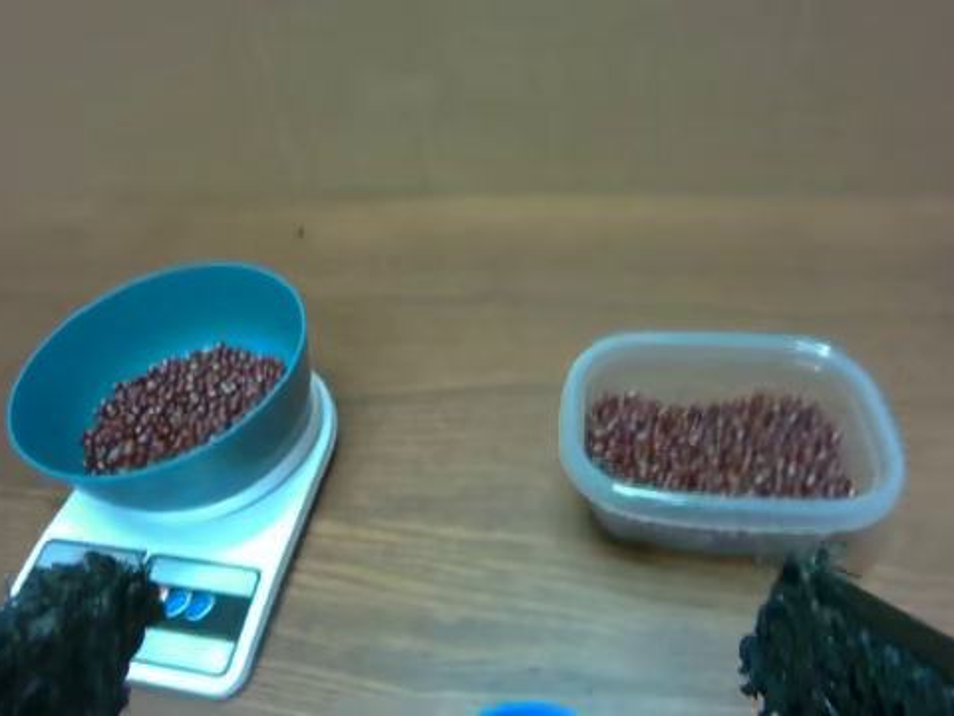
Query: Need the left-right offset of the bowl located at (189, 307) wrt the fingertips. Measure in millimeters. Return JSON. Use signs: + is right.
Result: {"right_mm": -184}
Query: Say how far the tool tip is from the scale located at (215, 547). Measure in millimeters. Return JSON.
Result: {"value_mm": 310}
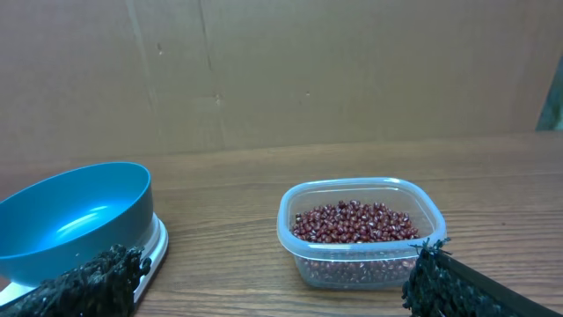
Query: Need the left-right offset of the white scale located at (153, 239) wrt the fingertips. Measure in millimeters. Return JSON. Positive means right.
Result: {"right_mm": -152}
Query: Say how far the tool tip is from the teal bowl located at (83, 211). Measure in millimeters. Return JSON.
Result: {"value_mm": 383}
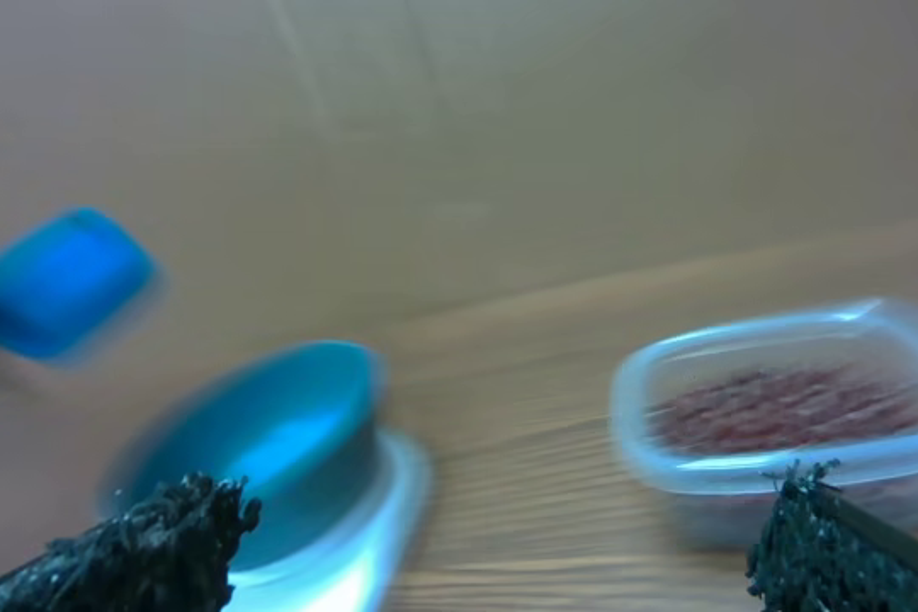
Query: Need the left-right offset of the blue scoop located at (21, 296) wrt the fingertips. Measure in millimeters. Return JSON. Positive means right.
Result: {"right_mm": -242}
Query: Say how far the tool tip is from the teal bowl located at (272, 427). Measure in millimeters. Return JSON.
Result: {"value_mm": 372}
